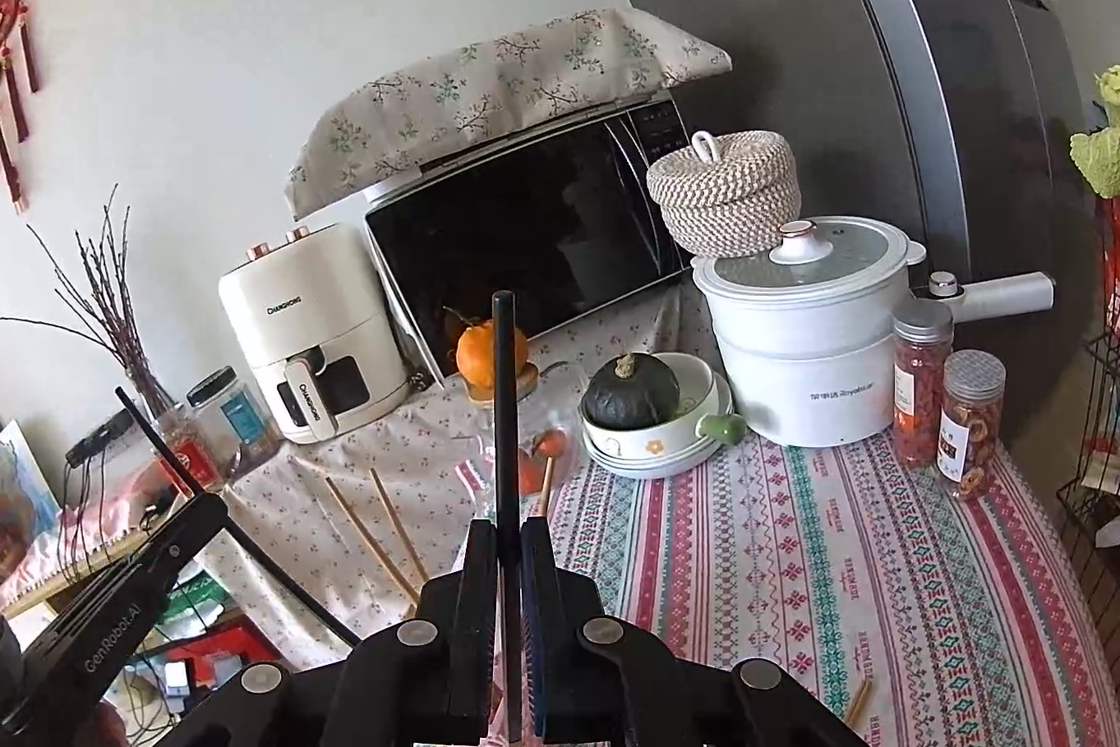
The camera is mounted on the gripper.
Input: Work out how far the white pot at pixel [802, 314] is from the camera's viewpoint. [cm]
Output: I'd say 36.6 centimetres.
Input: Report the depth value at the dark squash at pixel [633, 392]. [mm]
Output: About 501 millimetres from the camera.
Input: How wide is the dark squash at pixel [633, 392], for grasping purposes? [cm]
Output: About 9.9 centimetres, judging by the image.
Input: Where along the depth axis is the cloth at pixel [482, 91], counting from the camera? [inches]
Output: It's 20.3 inches away.
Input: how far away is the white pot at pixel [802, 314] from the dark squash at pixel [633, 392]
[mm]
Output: Roughly 190 millimetres in a straight line.
